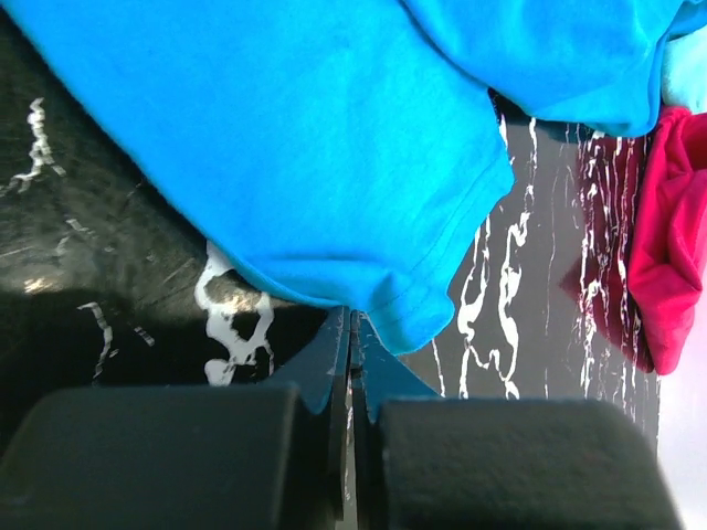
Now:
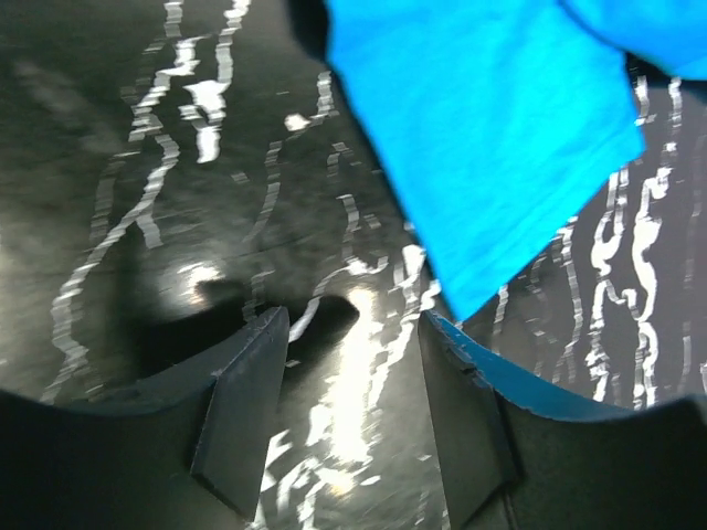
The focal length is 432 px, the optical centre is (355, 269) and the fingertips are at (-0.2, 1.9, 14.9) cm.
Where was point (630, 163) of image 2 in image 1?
[492, 212]
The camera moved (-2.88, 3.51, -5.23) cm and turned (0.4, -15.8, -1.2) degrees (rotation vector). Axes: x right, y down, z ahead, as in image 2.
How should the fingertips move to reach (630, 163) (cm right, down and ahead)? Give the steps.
Same point in image 1: (492, 212)
Lens distortion: small
With the camera's turn undone = (492, 212) rotated by (-0.4, 15.8, 1.2) degrees = (641, 212)
Shift in y = 212 - 163 = 49 px
Pixels from centre = 212 - 269 = -57 px
Depth = (focal length * move down - pixels from centre * move ahead) / shift = (432 * 3.51 - (-57) * (-5.23)) / 49 = (1516.32 - 298.11) / 49 = 1218.21 / 49 = 24.9 cm
Right of the camera: about 16.1 cm
Down from the camera: about -6.1 cm
From the fingertips = (right, down, depth) - fingertips = (16.1, -6.1, 24.9) - (-0.2, 1.9, 14.9) = (16.3, -8.0, 10.0) cm
Between the fingers? no
